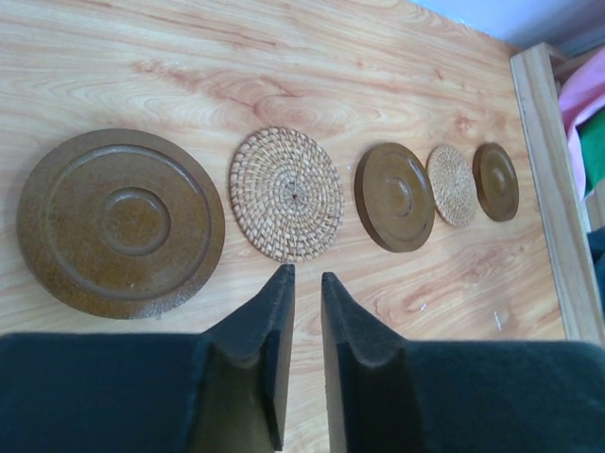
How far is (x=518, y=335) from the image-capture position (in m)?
0.497

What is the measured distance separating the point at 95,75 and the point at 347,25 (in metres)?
0.250

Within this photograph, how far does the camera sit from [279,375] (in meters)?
0.082

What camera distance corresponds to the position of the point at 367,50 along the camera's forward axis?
1.247ft

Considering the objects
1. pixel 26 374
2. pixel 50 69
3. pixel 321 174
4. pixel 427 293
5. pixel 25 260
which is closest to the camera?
pixel 26 374

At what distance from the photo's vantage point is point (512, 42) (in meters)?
0.615

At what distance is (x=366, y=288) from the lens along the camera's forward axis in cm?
33.1

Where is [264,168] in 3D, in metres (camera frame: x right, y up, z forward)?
(-0.033, 0.046, 0.276)

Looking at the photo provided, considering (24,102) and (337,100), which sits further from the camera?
(337,100)

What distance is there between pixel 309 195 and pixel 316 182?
14mm

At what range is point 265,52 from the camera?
29.7cm

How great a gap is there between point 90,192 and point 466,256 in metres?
0.397

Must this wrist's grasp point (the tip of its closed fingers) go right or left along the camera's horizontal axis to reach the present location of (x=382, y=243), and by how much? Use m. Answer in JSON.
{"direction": "right", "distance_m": 0.069}

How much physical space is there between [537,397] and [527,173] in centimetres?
66.1

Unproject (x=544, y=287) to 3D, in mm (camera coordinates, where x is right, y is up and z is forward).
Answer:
(370, -90, 571)

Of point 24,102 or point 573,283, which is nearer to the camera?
point 24,102

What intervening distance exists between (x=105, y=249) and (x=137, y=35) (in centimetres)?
14.1

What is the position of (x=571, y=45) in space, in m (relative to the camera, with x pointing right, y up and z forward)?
(0.469, 0.329, 0.651)

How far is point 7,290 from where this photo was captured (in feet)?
0.587

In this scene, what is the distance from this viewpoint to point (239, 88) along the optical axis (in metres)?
0.278

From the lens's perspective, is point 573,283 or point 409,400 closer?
point 409,400

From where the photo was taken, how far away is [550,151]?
581 millimetres

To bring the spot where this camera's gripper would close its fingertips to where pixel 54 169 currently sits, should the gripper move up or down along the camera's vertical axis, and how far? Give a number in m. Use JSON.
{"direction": "up", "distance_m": 0.050}

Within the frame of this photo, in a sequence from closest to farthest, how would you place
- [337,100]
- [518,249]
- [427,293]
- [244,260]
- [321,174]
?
1. [244,260]
2. [321,174]
3. [337,100]
4. [427,293]
5. [518,249]

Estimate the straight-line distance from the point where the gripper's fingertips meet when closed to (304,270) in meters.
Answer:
0.143

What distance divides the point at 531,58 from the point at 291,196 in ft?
1.773

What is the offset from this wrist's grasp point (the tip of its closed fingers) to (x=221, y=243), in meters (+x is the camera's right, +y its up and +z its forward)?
(-0.056, 0.010, 0.091)
